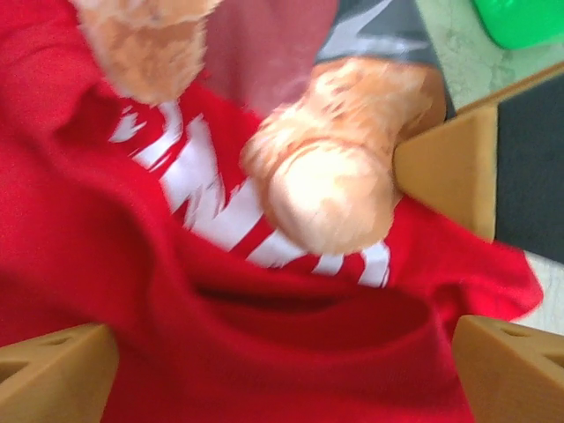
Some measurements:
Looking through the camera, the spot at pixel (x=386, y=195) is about 11 cm away.
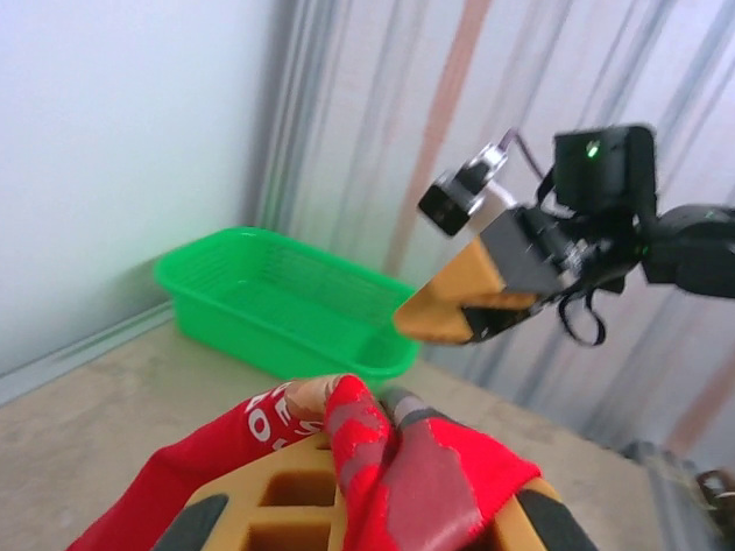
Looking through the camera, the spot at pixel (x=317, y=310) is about 80 cm away.
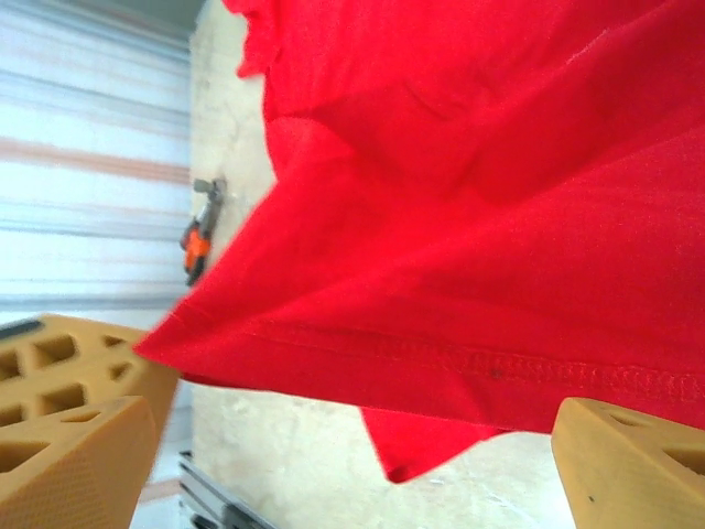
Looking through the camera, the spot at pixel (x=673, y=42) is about 17 cm away.
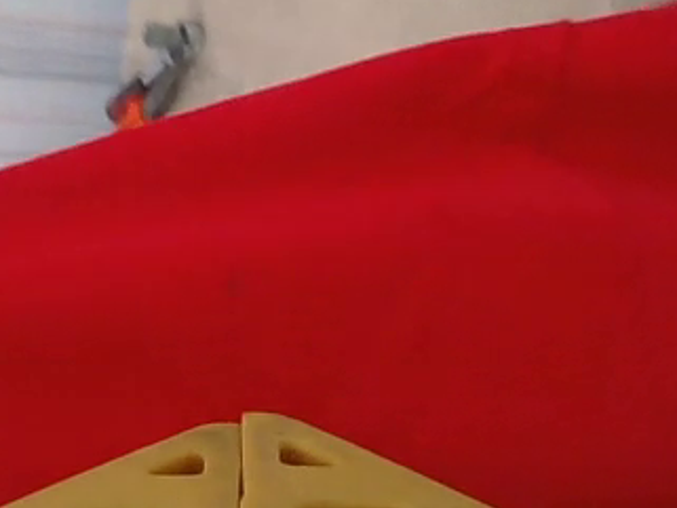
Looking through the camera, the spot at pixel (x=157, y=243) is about 18 cm away.
